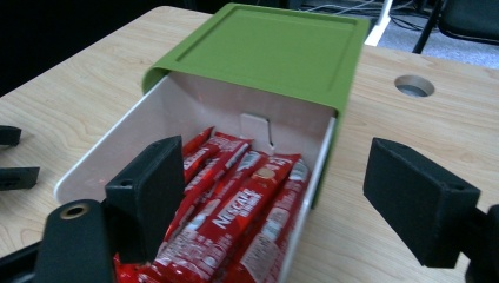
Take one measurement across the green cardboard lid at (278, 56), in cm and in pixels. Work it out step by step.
Actual span: about 13.7 cm
Opposite edges: (176, 46), (356, 64)
Span in the image = sqrt((356 - 176)^2 + (64 - 46)^2) = 181 px
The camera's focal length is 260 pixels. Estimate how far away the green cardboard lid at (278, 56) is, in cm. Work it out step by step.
Distance = focal length * actual span / span in the image = 260 * 13.7 / 181 = 19.7 cm
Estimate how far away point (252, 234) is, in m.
0.146
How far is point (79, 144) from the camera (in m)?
0.321
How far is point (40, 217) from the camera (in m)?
0.255
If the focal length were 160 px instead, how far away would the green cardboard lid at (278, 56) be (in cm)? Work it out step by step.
Distance = focal length * actual span / span in the image = 160 * 13.7 / 181 = 12.1 cm
